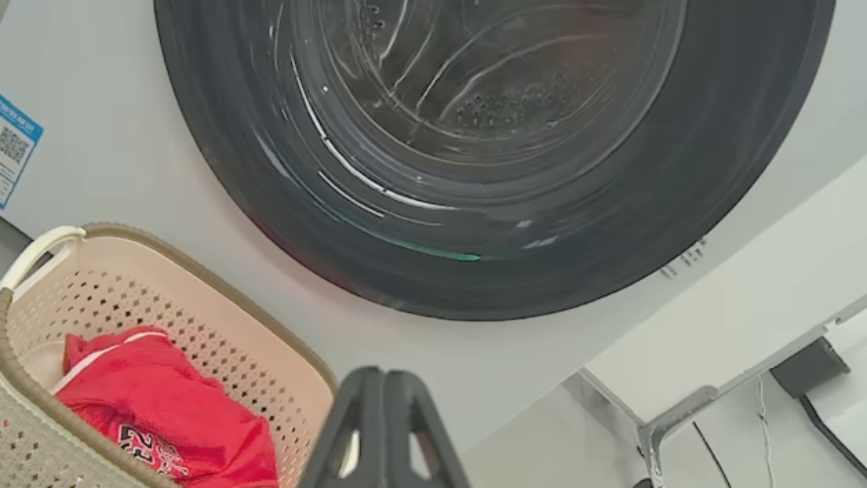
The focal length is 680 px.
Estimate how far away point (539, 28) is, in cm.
48.2
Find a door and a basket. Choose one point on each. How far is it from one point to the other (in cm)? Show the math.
Door: pixel (767, 70), depth ≈ 43.7 cm
Basket: pixel (64, 470), depth ≈ 42.0 cm
Offset across the image ≈ 51.9 cm
Depth offset = 43.7 - 42.0 = 1.7 cm
Total distance = √(offset across the image² + depth offset²) = √(51.9² + 1.7²) = 51.9 cm
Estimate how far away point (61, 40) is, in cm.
51.2
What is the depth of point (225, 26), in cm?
44.9
